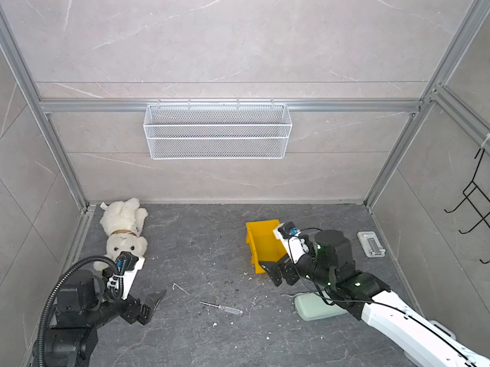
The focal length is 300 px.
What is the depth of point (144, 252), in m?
1.04
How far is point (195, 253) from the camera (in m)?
1.08
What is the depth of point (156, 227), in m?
1.16
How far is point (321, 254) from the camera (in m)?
0.61
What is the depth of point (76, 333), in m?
0.49
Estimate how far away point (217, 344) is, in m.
0.87
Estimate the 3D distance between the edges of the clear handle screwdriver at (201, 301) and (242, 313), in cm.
13.4
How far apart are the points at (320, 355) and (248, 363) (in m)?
0.21
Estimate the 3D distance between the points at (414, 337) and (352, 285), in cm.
12.8
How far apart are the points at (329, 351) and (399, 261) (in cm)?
49.8
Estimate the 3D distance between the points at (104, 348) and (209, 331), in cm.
30.6
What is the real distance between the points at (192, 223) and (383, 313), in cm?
77.2
